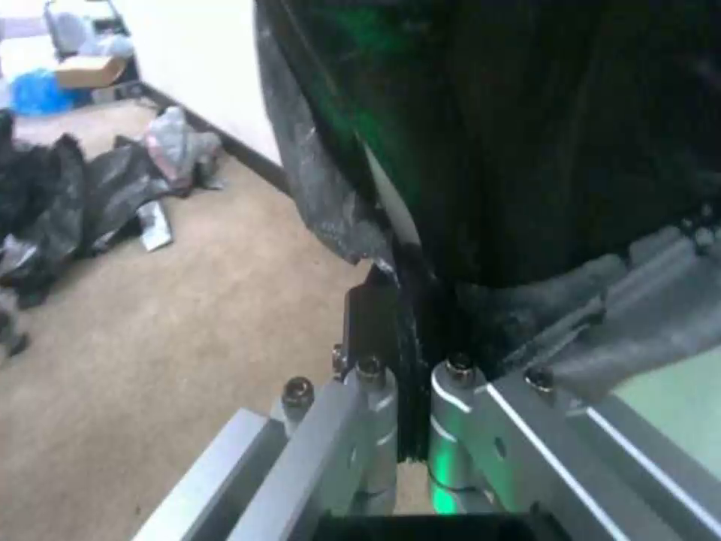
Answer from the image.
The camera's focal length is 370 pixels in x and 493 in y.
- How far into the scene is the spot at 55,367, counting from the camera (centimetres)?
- The spot at 55,367 appears at a camera distance of 57.2 cm.
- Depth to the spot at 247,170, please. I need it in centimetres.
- The estimated depth of the spot at 247,170 from the camera is 107.1 cm.
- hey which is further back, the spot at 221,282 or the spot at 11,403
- Depth comparison of the spot at 221,282 and the spot at 11,403: the farther is the spot at 221,282.
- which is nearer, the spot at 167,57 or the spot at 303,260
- Of the two, the spot at 167,57 and the spot at 303,260, the one nearest the camera is the spot at 303,260.
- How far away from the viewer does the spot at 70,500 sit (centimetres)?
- In this image, the depth of the spot at 70,500 is roughly 43.8 cm.
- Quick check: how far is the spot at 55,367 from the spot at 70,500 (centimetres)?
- A straight line from the spot at 55,367 to the spot at 70,500 would be 21.0 cm long.
